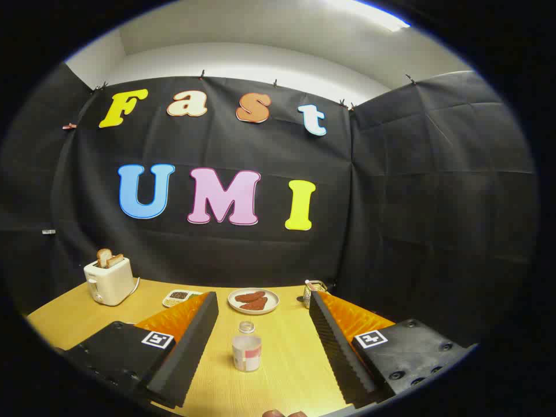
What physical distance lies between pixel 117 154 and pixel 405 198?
59.27 inches

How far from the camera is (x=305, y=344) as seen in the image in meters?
0.375

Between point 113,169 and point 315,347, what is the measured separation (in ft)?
3.985

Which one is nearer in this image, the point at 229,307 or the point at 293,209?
the point at 229,307

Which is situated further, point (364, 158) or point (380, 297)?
point (364, 158)

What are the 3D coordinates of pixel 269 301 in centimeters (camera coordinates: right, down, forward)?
(-2.9, 39.8, 63.2)

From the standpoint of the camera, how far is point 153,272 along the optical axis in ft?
2.491

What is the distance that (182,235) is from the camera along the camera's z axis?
820mm

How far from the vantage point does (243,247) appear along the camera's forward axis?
91.3cm

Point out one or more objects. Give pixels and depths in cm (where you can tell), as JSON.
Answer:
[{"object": "small patterned tray", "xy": [179, 297]}, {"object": "small clear bottle", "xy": [247, 347]}, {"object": "cream toaster", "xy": [109, 280]}, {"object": "white plate", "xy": [253, 300], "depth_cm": 63.1}, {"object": "small metal-rimmed container", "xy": [314, 287], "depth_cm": 61.7}, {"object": "wooden table", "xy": [66, 321]}]

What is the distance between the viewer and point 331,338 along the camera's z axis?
0.075 meters

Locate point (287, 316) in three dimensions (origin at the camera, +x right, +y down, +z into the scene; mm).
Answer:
(37, 410, 536)

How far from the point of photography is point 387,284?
78.6cm

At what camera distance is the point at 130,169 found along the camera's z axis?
2.401ft

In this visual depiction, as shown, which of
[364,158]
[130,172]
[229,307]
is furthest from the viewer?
[364,158]

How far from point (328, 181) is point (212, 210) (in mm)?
668

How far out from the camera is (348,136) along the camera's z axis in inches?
45.12

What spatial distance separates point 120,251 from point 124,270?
305mm
